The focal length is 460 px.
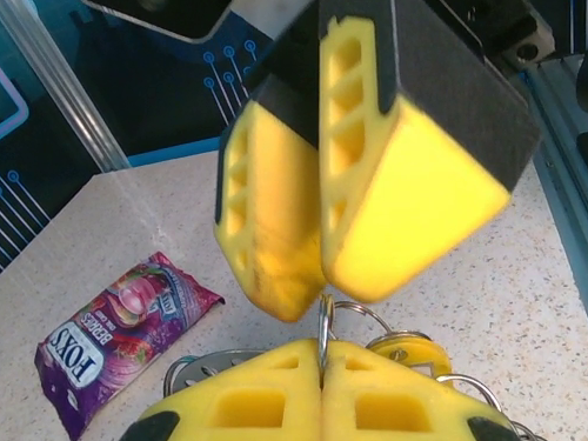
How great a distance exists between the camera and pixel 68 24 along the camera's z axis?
0.736m

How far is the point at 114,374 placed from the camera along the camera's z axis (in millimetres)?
400

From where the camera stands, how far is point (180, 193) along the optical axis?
0.672 m

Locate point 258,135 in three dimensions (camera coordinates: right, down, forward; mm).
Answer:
(-10, -25, 133)

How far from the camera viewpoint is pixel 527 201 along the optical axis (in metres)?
0.415

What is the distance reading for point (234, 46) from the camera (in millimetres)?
702

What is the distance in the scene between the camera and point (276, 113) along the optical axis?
0.462 feet

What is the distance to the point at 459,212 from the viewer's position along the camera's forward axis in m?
0.090

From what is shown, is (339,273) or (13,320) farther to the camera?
(13,320)

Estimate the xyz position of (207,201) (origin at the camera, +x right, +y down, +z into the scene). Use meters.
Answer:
(-0.116, -0.026, 0.624)

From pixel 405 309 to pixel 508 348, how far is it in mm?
84

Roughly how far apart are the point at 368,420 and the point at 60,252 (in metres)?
0.669

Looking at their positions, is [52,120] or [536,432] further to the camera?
[52,120]

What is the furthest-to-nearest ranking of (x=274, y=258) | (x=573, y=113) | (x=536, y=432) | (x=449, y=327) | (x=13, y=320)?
(x=13, y=320) → (x=573, y=113) → (x=449, y=327) → (x=536, y=432) → (x=274, y=258)

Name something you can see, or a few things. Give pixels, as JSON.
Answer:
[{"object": "thin metal keyring", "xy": [325, 323]}]

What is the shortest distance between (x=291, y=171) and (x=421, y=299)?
0.896ft

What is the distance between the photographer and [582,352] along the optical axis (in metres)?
0.293

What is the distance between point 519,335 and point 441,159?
28.3cm
